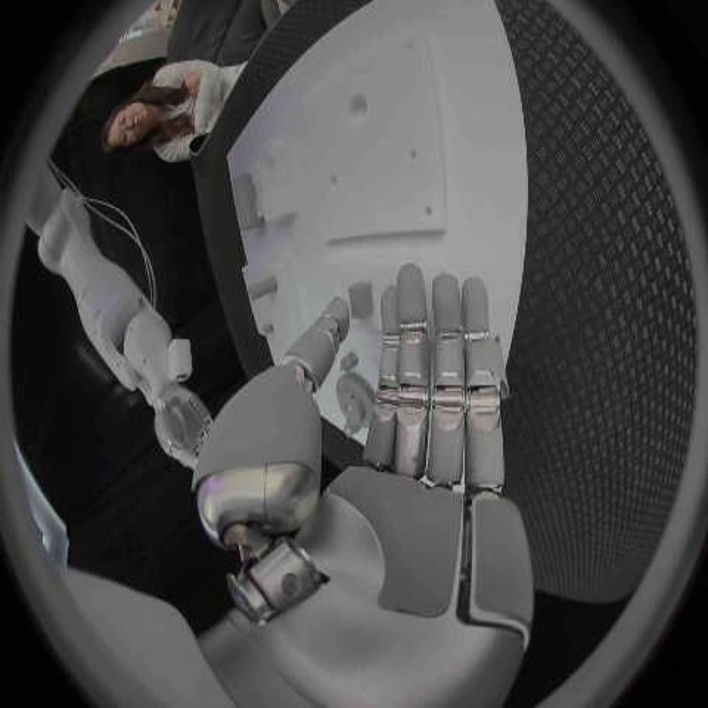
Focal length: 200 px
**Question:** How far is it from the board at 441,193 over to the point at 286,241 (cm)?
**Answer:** about 17.8 centimeters

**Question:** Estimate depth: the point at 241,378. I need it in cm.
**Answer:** about 126.1 centimeters

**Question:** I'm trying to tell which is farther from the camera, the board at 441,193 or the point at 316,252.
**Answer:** the point at 316,252

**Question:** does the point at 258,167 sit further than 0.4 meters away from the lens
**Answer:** no

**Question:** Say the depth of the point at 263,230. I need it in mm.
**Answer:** about 238 millimeters

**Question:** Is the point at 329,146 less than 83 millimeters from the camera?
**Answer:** no

